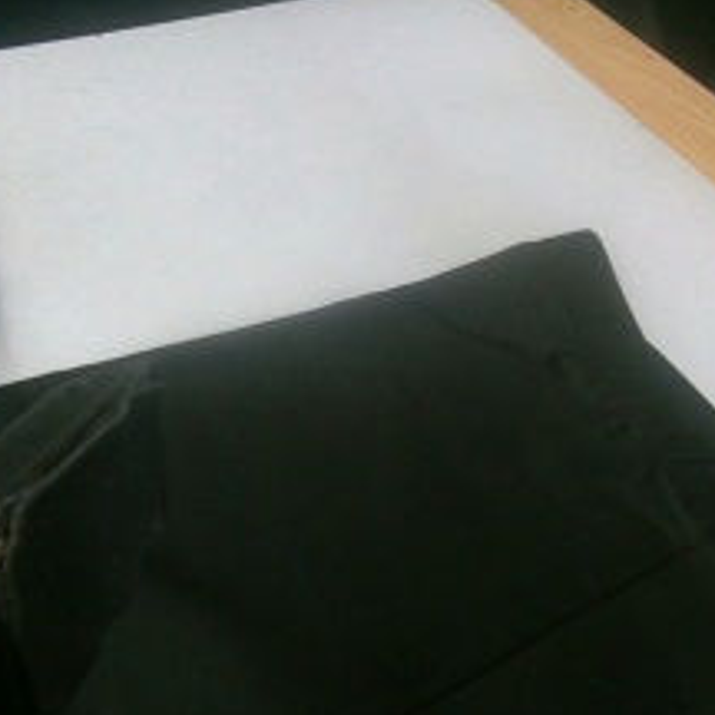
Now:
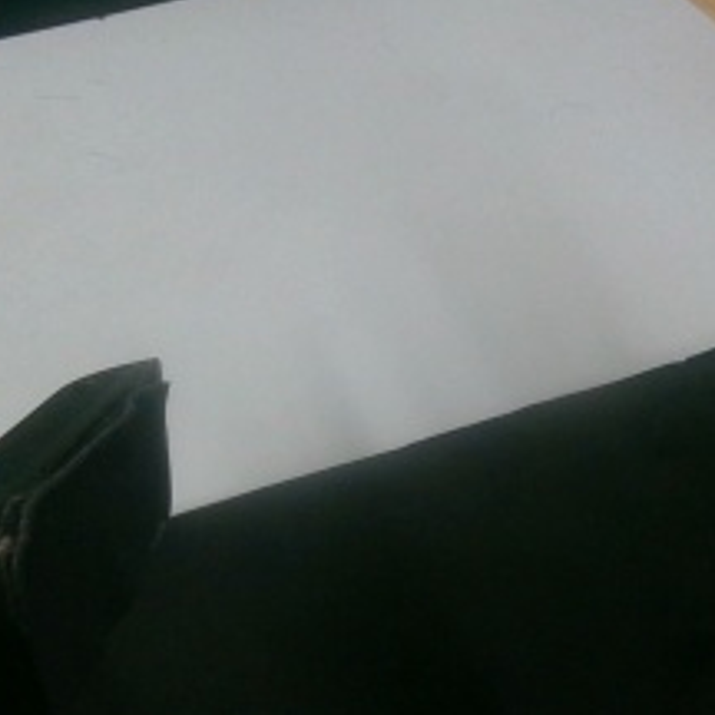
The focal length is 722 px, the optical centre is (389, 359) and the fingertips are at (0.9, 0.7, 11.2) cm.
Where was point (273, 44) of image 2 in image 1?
[234, 58]
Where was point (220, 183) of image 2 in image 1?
[200, 150]
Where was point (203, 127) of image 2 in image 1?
[185, 113]
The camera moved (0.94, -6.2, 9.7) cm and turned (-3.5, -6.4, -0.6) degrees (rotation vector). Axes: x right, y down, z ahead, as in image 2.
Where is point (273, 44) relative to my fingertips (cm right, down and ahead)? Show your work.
Same point in image 1: (234, 58)
Lens distortion: small
With the camera's turn undone = (234, 58) rotated by (3.5, 6.4, 0.6) degrees = (317, 9)
Disparity in x = 317 − 273 = 44 px
Pixels from centre = 317 − 389 = -72 px
Depth = (focal length × move right − pixels from centre × move ahead) / disparity = (722 × 0.94 − (-72) × 9.7) / 44 = (678.68 − (-698.4)) / 44 = 1377.08 / 44 = 31.3 cm
Right of the camera = (x − centre x) × depth / focal length = (273 − 389) × 31.3 / 722 = -5.0 cm
Down from the camera = (y − centre y) × depth / focal length = (44 − 359) × 31.3 / 722 = -13.7 cm
Offset = (right, down, depth) − fingertips = (-5.0, -13.7, 31.3) − (0.9, 0.7, 11.2) = (-5.9, -14.4, 20.1) cm
Between the fingers? no
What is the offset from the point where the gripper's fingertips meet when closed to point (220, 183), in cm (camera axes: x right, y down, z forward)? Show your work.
Same point in image 1: (200, 150)
Lens distortion: small
With the camera's turn undone = (200, 150) rotated by (3.5, 6.4, 0.6) degrees = (284, 105)
Disparity in y = 105 − 183 = -78 px
Pixels from centre = 105 − 359 = -254 px
Depth = (focal length × move down − pixels from centre × move ahead) / disparity = (722 × (-6.2) − (-254) × 9.7) / (-78) = (-4476.4 − (-2463.8)) / (-78) = -2012.6 / (-78) = 25.8 cm
Right of the camera = (x − centre x) × depth / focal length = (220 − 389) × 25.8 / 722 = -6.0 cm
Down from the camera = (y − centre y) × depth / focal length = (183 − 359) × 25.8 / 722 = -6.3 cm
Offset = (right, down, depth) − fingertips = (-6.0, -6.3, 25.8) − (0.9, 0.7, 11.2) = (-6.9, -7.0, 14.6) cm
Between the fingers? no
